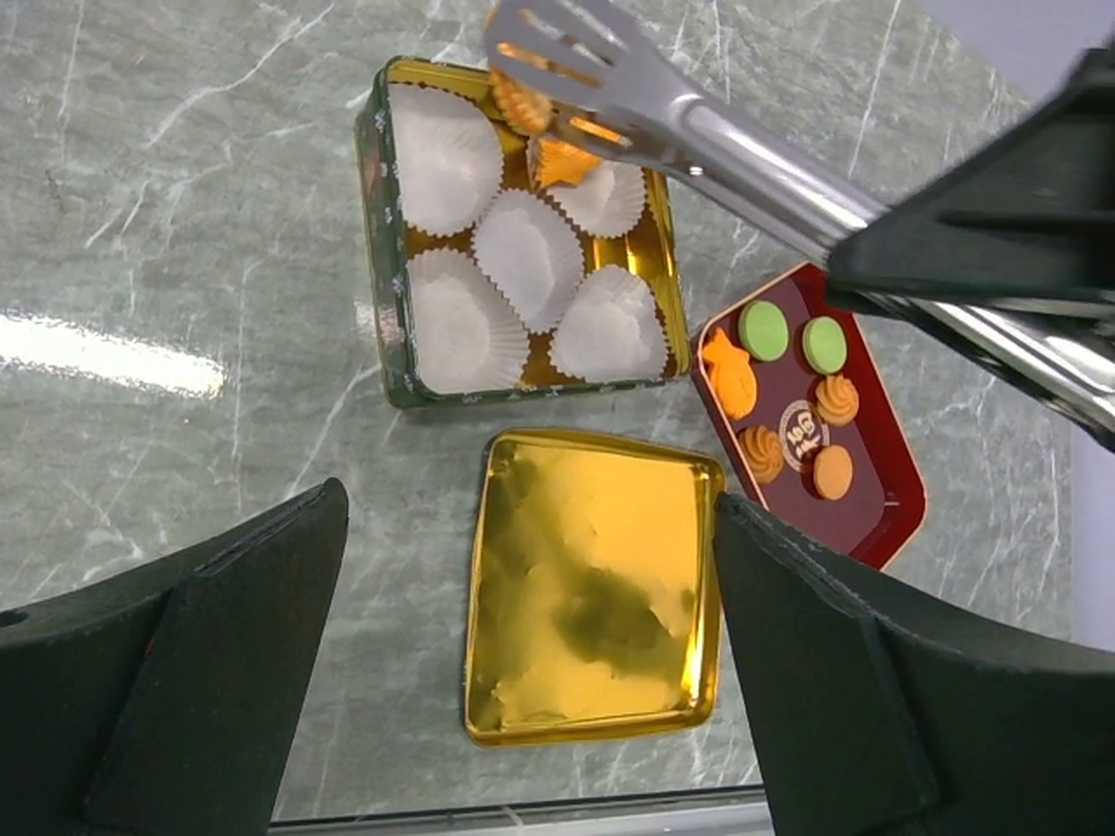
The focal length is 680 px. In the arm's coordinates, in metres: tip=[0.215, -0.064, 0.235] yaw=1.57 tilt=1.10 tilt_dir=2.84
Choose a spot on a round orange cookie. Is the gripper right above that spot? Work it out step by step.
Round orange cookie: at (833, 469)
Spot straight below the gripper: (315, 508)
Offset right in the picture ≈ 0.376 m
Offset up in the picture ≈ 0.037 m
Picture right, in the arm's axes = (cos(yaw), sin(yaw)) = (cos(1.57), sin(1.57)) = (0.001, 1.000)
Picture up, in the arm's axes = (-sin(yaw), cos(yaw)) = (-1.000, 0.001)
Move = offset right × picture right + offset up × picture up = 0.376 × (0.001, 1.000) + 0.037 × (-1.000, 0.001) = (-0.037, 0.376) m
New position = tip + move = (0.215, -0.064) + (-0.037, 0.376) = (0.178, 0.312) m
Distance to move = √((-0.037)² + 0.376²) = 0.378 m
Lined up (within 0.02 m)? 0.378 ≥ 0.02, so no
